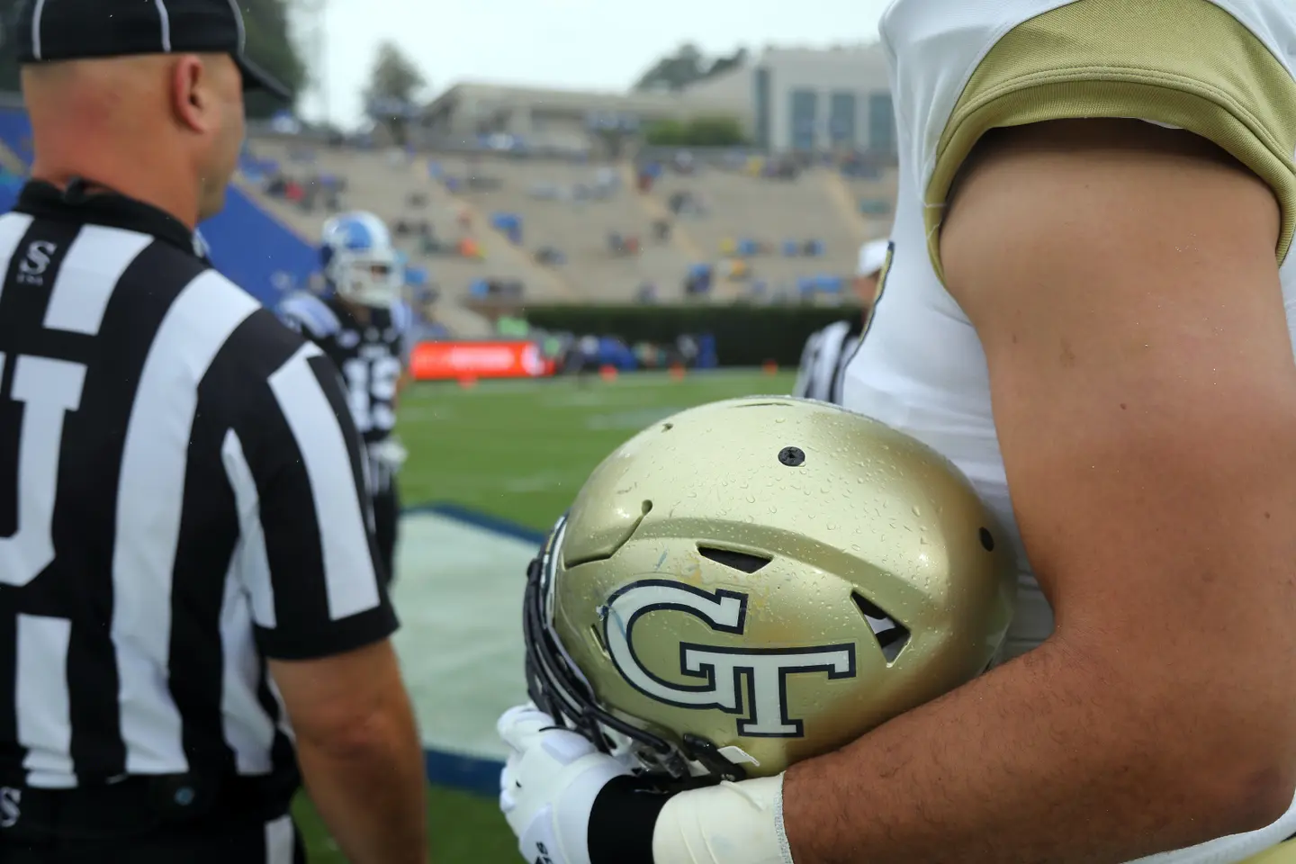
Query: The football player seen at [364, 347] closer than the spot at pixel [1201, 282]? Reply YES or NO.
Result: NO
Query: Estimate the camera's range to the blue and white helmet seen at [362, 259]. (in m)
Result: 4.846 m from the camera.
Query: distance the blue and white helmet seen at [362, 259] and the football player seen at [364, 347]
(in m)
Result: Close to 0.327 m.
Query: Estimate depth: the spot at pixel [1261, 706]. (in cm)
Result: About 200.9 cm.
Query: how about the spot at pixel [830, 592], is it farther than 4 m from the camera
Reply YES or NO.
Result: NO
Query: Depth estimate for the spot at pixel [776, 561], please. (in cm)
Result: Around 214.9 cm.
